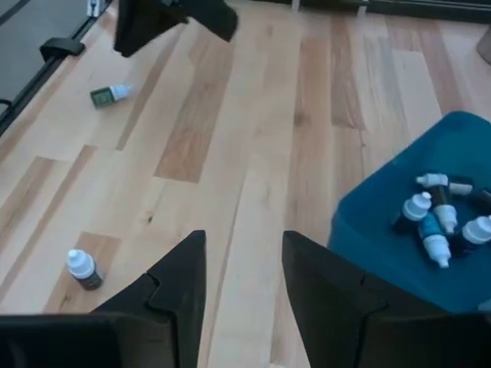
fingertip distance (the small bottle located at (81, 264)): 7 in
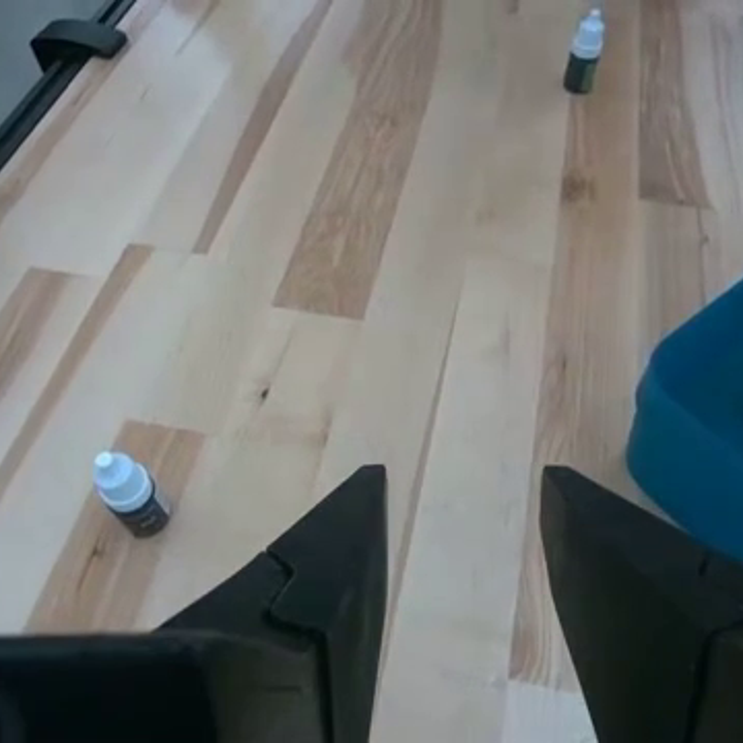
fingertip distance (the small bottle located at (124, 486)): 7 in
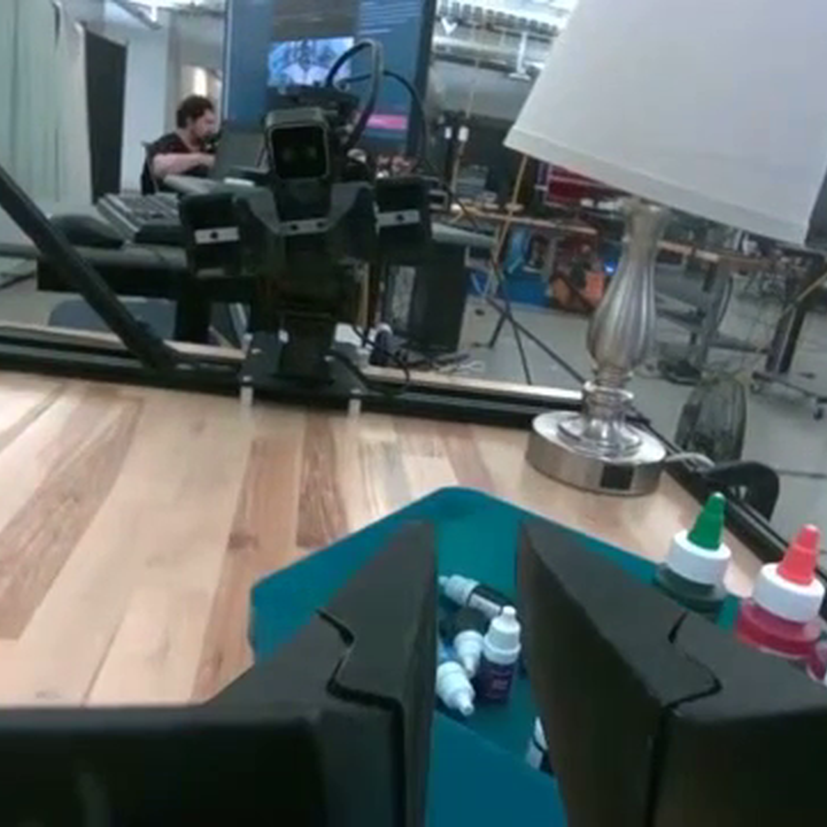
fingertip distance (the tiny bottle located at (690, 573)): 11 in
